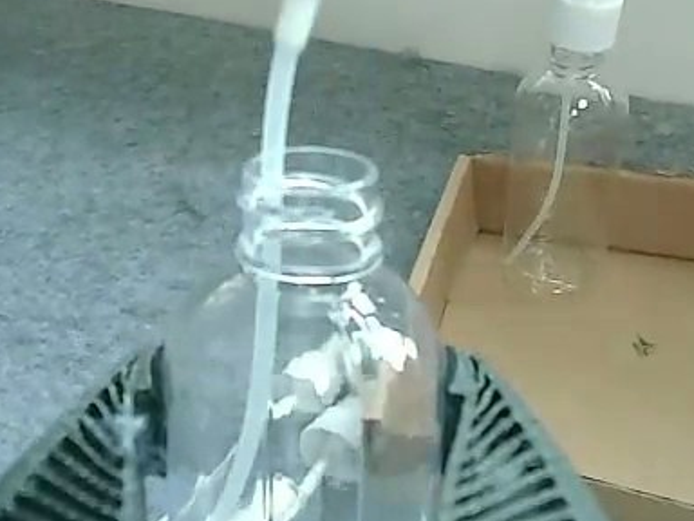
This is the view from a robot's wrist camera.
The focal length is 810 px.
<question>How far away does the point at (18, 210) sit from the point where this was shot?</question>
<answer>414 millimetres.</answer>
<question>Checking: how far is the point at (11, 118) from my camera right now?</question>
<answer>486 millimetres.</answer>
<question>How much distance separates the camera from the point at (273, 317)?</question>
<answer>112 millimetres.</answer>
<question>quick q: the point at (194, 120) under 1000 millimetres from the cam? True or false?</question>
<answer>True.</answer>
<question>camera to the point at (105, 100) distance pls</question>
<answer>495 millimetres.</answer>
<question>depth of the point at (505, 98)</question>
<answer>465 millimetres.</answer>
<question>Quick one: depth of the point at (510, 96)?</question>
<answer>466 millimetres.</answer>
